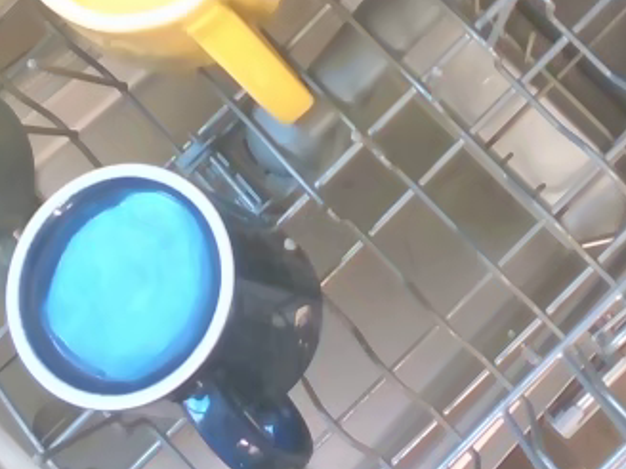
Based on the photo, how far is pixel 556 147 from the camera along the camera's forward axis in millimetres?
823

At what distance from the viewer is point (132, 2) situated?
15.80 inches

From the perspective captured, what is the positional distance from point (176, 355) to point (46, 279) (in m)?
0.057

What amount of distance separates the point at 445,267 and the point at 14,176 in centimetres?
38.7

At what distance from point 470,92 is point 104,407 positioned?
1.549ft

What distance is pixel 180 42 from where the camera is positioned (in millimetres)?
429

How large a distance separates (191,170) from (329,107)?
0.068 m

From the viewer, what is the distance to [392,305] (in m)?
0.783

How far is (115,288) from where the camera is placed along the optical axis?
1.340 ft

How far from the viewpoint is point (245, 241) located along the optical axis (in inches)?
16.61

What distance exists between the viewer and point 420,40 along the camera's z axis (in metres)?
0.502

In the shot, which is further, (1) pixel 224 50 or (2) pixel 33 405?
(2) pixel 33 405

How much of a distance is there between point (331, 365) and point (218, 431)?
378mm

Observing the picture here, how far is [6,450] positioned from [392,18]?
0.399m

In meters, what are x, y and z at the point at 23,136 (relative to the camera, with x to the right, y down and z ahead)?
(-0.124, -0.043, 0.503)

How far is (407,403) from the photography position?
0.789m

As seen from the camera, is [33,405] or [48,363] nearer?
[48,363]

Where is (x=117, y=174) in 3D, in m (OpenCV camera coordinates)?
(-0.068, -0.021, 0.403)

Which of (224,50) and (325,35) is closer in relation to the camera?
(224,50)

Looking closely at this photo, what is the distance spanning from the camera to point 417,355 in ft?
2.560

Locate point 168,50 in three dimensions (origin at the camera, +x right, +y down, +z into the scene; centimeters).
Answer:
(-5.5, -7.0, 43.5)
